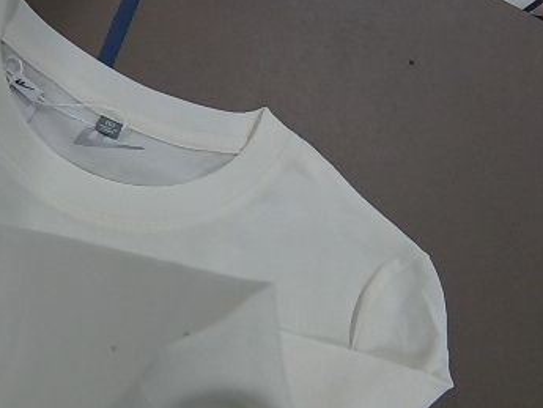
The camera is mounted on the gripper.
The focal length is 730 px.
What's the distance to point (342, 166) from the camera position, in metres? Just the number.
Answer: 0.464
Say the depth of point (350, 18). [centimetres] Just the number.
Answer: 48.7
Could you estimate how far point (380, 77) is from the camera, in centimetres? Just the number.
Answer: 48.6
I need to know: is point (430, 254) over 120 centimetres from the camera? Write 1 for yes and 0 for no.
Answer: 0
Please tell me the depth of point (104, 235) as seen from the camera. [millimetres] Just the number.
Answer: 402
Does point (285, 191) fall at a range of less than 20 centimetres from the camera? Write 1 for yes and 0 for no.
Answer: 0
